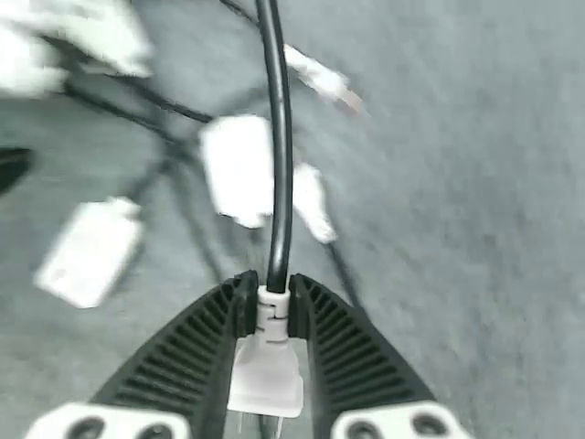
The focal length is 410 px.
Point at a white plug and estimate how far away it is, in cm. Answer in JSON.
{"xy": [90, 253], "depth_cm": 20.5}
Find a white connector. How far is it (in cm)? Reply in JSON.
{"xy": [332, 84], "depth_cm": 21.1}
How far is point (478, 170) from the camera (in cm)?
24.7
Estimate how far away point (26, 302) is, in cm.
22.1
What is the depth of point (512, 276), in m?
0.254
